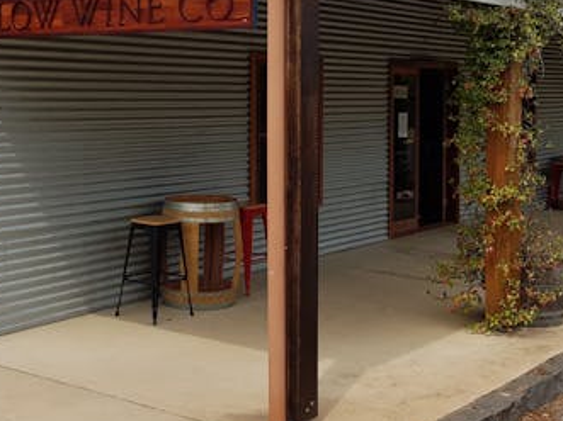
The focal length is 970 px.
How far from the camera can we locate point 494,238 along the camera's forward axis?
23.4 feet

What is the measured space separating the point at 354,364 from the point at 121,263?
91.7 inches

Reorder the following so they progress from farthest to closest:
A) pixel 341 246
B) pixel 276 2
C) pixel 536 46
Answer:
pixel 341 246
pixel 536 46
pixel 276 2

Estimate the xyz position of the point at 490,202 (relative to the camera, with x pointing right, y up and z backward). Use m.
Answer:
(1.49, 0.06, -6.97)

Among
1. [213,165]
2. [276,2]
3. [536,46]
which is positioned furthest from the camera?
[213,165]

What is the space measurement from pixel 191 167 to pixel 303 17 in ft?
12.5

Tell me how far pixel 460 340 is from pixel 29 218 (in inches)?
124

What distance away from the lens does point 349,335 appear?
693 cm

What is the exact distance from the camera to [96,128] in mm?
7377

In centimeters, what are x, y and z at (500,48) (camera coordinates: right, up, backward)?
(154, 114, -679)

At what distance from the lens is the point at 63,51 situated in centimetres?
702

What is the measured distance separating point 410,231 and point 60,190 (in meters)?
5.48

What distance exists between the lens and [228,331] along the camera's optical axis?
23.1ft

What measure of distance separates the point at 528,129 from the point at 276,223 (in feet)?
10.0

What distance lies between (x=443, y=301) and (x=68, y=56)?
3602mm

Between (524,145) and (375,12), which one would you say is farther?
(375,12)

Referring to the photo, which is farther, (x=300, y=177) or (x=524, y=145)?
(x=524, y=145)

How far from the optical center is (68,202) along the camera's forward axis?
23.5ft

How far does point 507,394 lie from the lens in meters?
5.54

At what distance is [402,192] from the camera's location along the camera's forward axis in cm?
1143

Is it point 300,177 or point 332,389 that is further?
point 332,389

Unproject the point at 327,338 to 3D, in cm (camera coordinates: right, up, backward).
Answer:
(31, -88, -682)

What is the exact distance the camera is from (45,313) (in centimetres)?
709
